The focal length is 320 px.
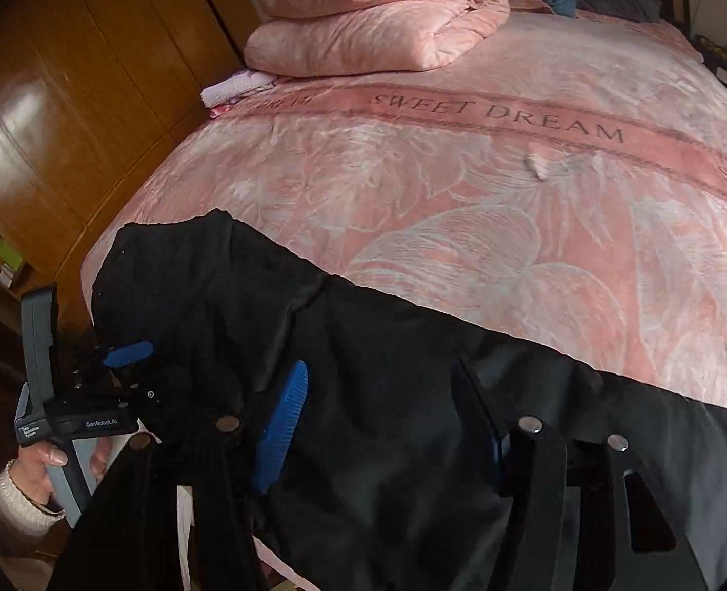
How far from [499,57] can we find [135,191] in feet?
6.409

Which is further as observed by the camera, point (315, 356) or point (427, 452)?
point (315, 356)

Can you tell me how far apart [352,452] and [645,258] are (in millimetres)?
281

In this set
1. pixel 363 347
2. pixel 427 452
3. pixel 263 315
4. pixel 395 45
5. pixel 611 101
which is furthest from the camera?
pixel 395 45

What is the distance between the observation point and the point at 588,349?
17.7 cm

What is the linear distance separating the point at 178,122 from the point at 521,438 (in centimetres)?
222.9

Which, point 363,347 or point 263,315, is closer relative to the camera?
point 363,347

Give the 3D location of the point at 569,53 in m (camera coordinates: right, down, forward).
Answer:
(0.444, -0.527, 0.417)

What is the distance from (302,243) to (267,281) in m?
0.068

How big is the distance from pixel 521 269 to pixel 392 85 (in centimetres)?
45.6

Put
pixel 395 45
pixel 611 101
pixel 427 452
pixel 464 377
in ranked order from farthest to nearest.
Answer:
pixel 395 45 > pixel 611 101 > pixel 427 452 > pixel 464 377

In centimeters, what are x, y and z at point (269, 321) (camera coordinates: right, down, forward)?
(-7.8, 2.2, 25.6)

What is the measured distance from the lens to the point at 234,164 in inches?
20.06

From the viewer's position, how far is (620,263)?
0.645 ft

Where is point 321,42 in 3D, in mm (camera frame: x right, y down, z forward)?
(-106, -577, 545)

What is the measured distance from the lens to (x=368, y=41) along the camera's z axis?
0.487 meters

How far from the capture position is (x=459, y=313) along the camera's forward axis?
0.233 meters

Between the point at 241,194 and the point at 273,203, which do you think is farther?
the point at 241,194

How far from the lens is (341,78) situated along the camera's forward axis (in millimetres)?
594

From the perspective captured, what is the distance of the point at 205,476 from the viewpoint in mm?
59

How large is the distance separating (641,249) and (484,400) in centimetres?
24.0

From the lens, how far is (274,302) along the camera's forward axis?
0.869 feet

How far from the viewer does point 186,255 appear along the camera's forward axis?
325 millimetres
